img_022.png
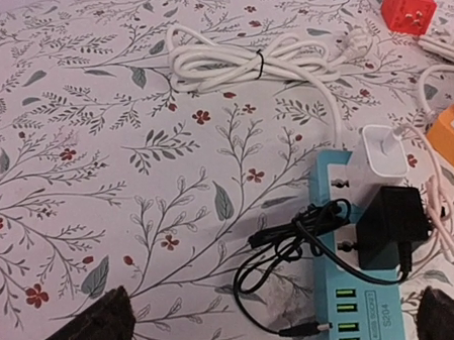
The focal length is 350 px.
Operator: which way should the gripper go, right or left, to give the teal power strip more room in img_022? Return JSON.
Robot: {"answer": "left"}
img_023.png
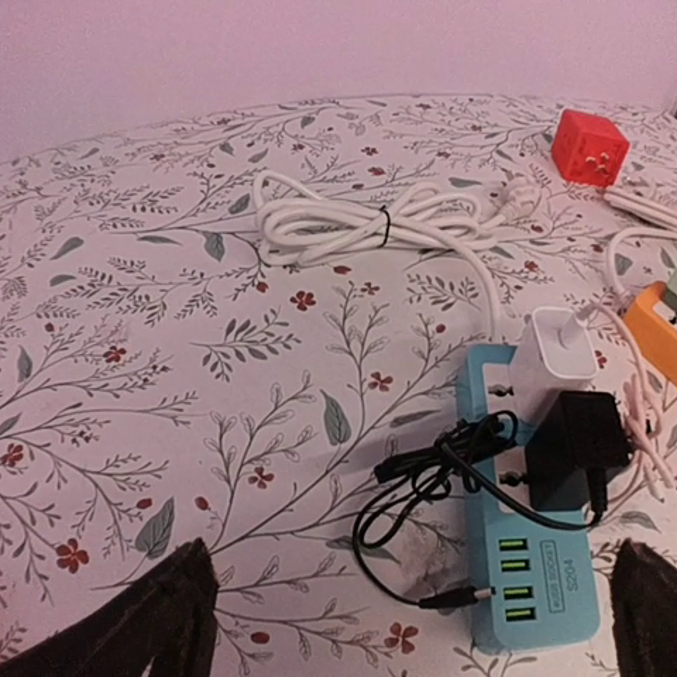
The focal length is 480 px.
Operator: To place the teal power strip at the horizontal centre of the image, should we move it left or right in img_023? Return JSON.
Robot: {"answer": "left"}
